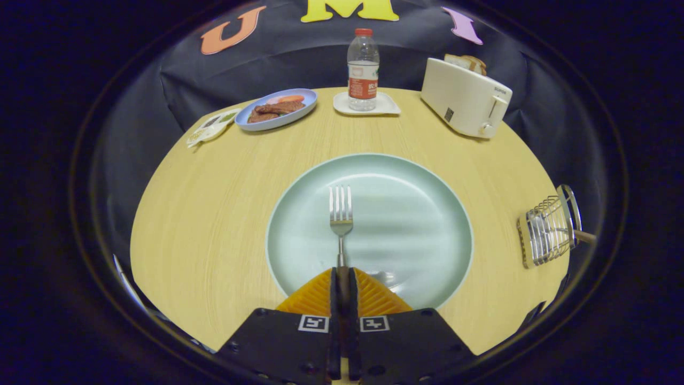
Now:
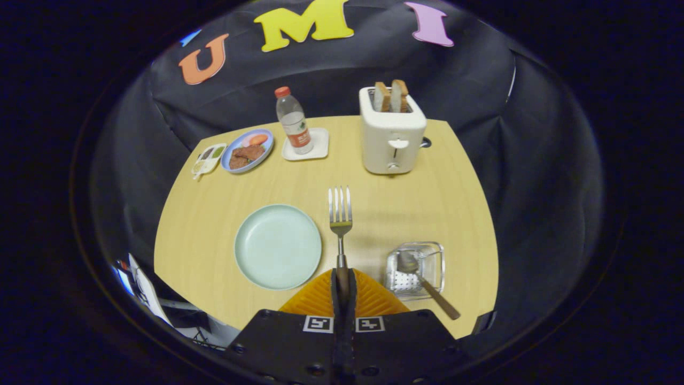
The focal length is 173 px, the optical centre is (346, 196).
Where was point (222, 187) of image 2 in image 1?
[234, 152]
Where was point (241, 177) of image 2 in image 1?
[268, 136]
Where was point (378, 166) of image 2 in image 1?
[474, 124]
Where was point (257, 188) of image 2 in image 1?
[302, 145]
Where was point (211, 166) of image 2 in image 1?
[217, 131]
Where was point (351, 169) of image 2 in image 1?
[436, 131]
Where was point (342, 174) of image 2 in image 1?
[430, 134]
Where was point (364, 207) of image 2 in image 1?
[475, 170]
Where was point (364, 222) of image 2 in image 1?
[484, 187]
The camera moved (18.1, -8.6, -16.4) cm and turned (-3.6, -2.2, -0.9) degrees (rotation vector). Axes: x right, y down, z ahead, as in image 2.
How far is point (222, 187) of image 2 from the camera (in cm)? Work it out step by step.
Same point in image 1: (234, 152)
Lens distortion: too large to triangulate
Depth by eye ≈ 42.8 cm
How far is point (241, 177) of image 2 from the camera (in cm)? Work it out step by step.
Same point in image 1: (268, 136)
Lens distortion: too large to triangulate
Depth by eye ≈ 44.5 cm
